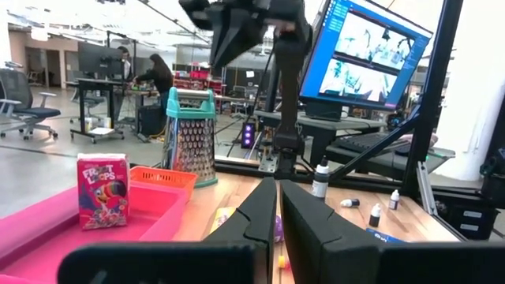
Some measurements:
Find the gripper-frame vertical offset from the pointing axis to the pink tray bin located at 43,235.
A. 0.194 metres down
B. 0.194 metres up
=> A. 0.194 metres down
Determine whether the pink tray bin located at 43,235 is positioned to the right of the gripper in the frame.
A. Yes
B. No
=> B. No
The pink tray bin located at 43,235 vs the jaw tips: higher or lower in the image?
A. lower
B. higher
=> A. lower
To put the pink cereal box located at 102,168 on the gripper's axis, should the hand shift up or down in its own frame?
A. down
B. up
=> A. down
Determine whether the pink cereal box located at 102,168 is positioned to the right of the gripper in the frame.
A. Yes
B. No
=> B. No
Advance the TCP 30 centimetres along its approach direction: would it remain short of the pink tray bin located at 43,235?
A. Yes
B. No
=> B. No
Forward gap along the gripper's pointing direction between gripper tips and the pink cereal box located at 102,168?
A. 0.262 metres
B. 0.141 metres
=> A. 0.262 metres
